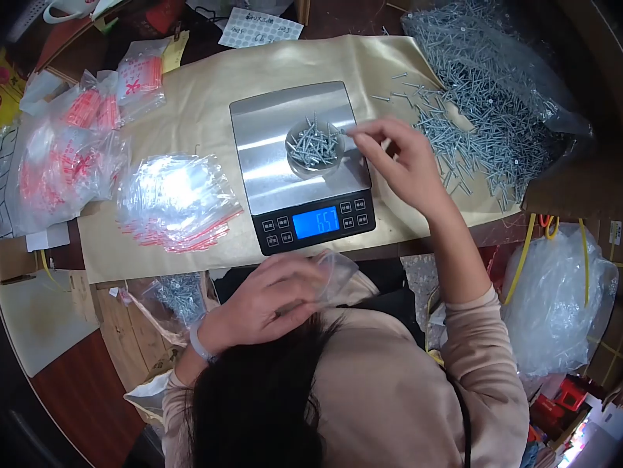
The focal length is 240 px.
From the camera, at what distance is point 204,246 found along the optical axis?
1.072 ft

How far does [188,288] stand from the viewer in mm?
511

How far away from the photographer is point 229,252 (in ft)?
1.094

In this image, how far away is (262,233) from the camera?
31.8 cm

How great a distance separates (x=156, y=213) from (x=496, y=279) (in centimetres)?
83.4

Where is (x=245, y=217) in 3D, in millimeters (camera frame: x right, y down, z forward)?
(-93, -23, 329)

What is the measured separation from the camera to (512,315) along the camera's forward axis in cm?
40.6

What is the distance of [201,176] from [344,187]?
20.2cm

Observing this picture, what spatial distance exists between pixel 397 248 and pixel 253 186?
230 mm

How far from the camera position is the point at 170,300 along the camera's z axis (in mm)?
502

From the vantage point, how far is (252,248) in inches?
13.28

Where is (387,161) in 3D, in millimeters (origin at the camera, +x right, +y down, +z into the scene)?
(74, -71, 219)

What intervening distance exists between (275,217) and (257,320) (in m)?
0.148

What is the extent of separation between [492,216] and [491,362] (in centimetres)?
28.6

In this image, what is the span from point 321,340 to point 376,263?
20.4cm

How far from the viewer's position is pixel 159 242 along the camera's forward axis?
1.026 feet

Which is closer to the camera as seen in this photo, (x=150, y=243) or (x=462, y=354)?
(x=462, y=354)

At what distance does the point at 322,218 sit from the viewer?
32.4 cm

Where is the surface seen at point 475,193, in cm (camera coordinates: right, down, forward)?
(29.1, -7.1, 34.9)

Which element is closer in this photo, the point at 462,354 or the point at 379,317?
the point at 462,354
